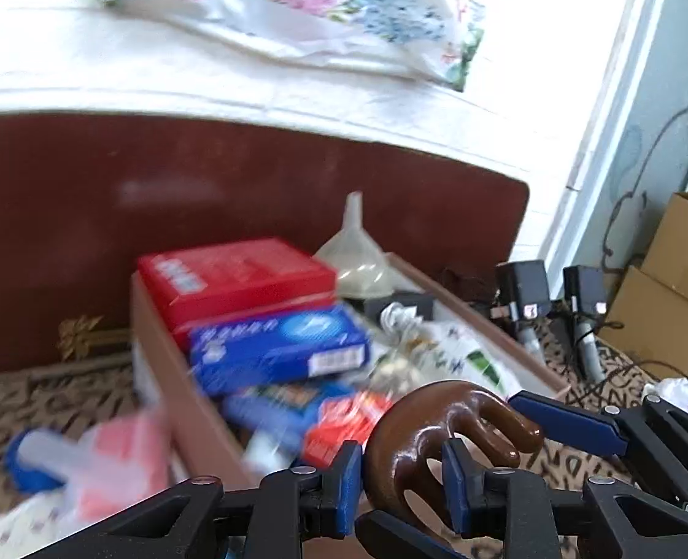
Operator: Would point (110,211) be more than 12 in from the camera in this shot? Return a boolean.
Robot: true
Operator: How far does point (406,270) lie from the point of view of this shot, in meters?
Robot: ~0.527 m
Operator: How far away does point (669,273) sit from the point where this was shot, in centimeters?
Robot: ~114.3 cm
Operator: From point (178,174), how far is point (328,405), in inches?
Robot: ~11.2 in
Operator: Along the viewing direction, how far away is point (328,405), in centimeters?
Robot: ~26.8 cm
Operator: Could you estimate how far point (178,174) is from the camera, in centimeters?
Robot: ~42.6 cm
